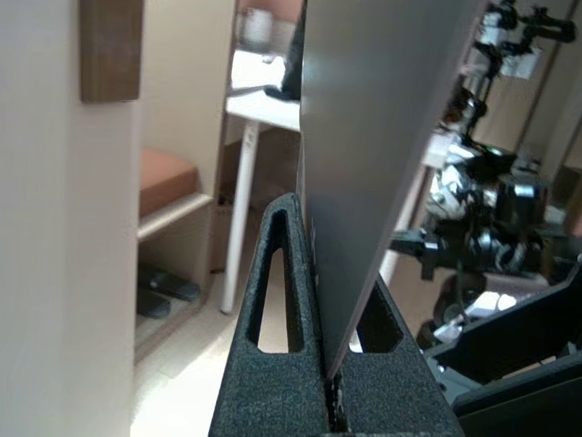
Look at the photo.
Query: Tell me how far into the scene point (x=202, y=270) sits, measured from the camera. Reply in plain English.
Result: Relative to the camera, point (x=202, y=270) sits at a depth of 1.538 m.
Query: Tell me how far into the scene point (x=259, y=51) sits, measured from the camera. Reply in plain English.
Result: Relative to the camera, point (x=259, y=51) sits at a depth of 2.198 m.
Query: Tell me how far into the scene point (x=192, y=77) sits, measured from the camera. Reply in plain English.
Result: Relative to the camera, point (x=192, y=77) sits at a depth of 1.296 m.
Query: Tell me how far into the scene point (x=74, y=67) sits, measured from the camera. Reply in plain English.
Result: Relative to the camera, point (x=74, y=67) sits at a depth of 0.489 m.
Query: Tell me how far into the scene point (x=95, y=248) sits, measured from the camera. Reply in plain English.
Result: Relative to the camera, point (x=95, y=248) sits at a depth of 0.618 m.
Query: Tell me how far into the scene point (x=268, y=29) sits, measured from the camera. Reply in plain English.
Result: Relative to the camera, point (x=268, y=29) sits at a depth of 2.181 m.
